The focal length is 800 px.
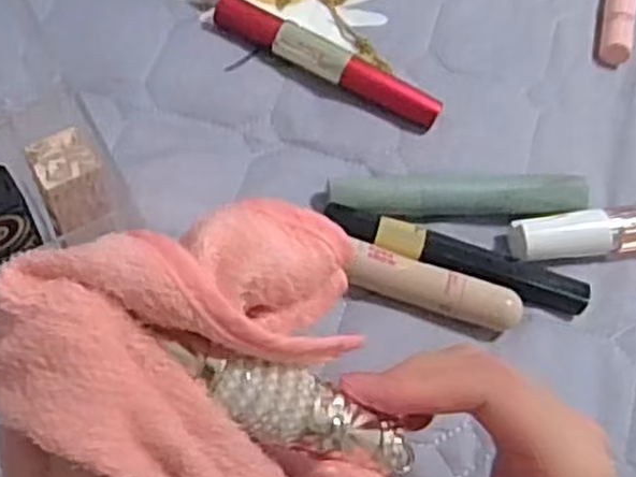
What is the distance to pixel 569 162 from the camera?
1.394 feet

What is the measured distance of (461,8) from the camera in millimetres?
467

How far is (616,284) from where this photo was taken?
0.394 m

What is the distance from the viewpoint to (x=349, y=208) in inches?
14.90

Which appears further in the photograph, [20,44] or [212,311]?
[20,44]

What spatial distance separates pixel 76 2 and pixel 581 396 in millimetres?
327

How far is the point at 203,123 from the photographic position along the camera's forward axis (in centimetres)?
40.9

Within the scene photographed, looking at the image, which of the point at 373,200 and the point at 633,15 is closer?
the point at 373,200

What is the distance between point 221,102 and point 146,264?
23.7 cm

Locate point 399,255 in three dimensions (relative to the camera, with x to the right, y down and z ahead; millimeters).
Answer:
(36, 8, 367)

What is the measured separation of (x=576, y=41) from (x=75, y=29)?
0.280 m

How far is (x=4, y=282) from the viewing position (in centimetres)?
18.8

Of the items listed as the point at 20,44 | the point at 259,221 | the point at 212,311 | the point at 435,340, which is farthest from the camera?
the point at 20,44

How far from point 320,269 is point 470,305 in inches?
6.18

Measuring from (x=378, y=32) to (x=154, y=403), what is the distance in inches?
12.08

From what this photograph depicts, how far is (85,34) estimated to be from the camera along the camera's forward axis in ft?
1.386

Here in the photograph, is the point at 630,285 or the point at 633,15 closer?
the point at 630,285

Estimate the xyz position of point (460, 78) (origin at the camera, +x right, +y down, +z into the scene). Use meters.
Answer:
(0.077, -0.087, 0.442)

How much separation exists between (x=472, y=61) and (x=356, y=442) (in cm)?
27.8

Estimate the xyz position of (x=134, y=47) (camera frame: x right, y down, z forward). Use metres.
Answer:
(-0.097, -0.101, 0.419)

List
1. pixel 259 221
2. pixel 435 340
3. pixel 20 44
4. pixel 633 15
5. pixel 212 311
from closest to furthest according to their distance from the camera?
1. pixel 212 311
2. pixel 259 221
3. pixel 435 340
4. pixel 20 44
5. pixel 633 15

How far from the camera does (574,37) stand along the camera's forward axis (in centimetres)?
46.8

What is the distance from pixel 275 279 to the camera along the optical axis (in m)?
0.203
